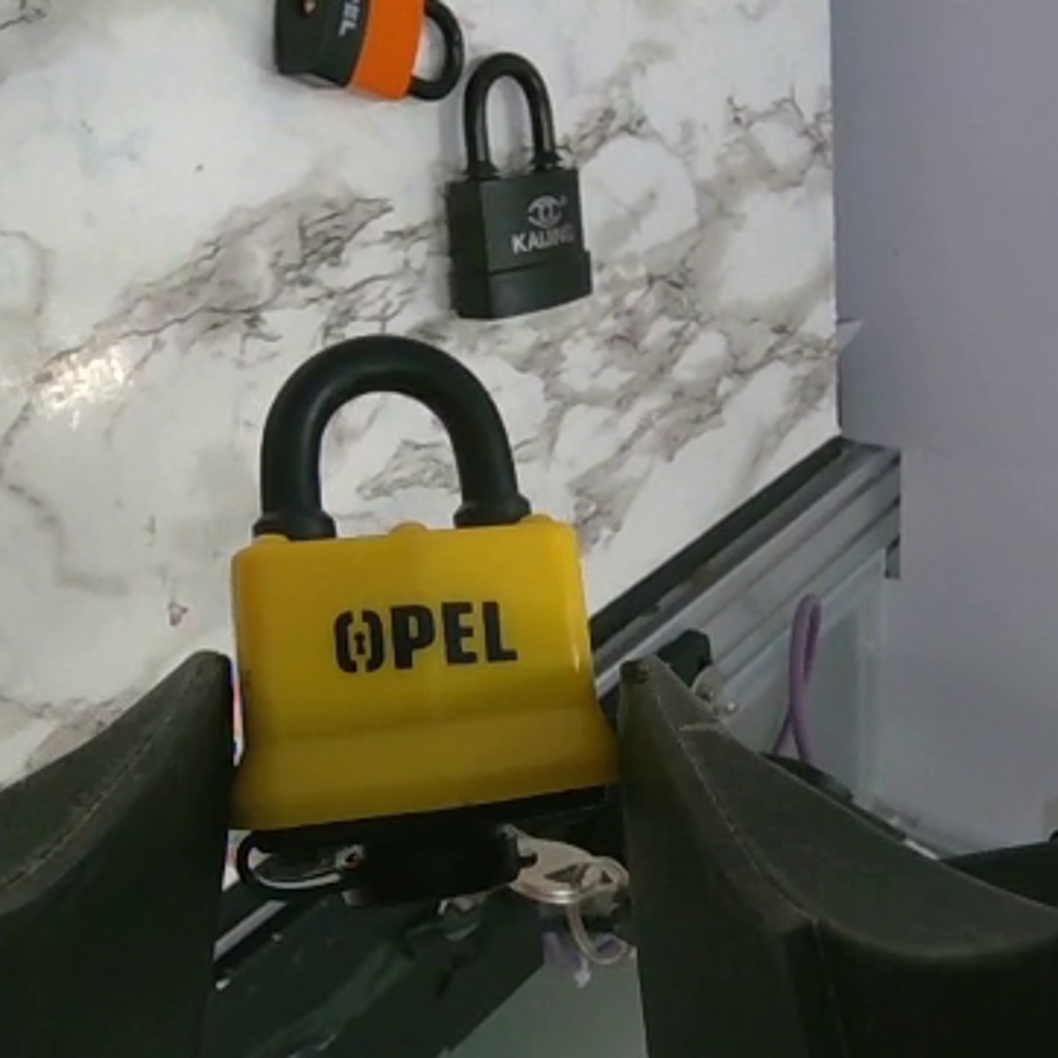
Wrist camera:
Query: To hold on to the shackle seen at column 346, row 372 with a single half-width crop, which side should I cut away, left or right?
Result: right
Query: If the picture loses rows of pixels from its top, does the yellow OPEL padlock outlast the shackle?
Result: yes
